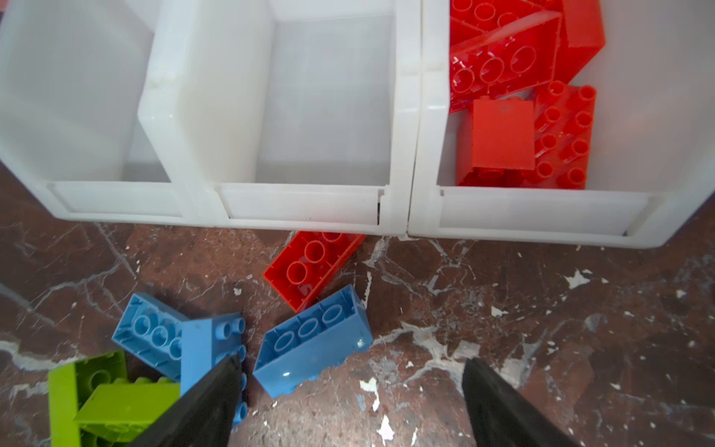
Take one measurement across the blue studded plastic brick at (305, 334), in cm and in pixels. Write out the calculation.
True size: about 3.6 cm
Endpoints: (295, 316), (324, 368)
Size in pixels = sqrt((324 - 295)^2 + (368 - 316)^2) = 60 px
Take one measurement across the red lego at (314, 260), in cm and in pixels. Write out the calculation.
True size: about 3.3 cm
Endpoints: (291, 240), (333, 276)
Size in pixels = sqrt((333 - 291)^2 + (276 - 240)^2) = 55 px
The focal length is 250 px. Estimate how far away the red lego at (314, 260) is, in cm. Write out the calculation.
Distance = focal length * true size / size in pixels = 250 * 3.3 / 55 = 15.0 cm
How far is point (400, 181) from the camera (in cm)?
12.1
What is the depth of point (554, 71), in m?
0.159
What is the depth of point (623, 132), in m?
0.133
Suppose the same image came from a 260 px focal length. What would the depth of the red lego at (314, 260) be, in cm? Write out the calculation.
Distance = focal length * true size / size in pixels = 260 * 3.3 / 55 = 15.6 cm
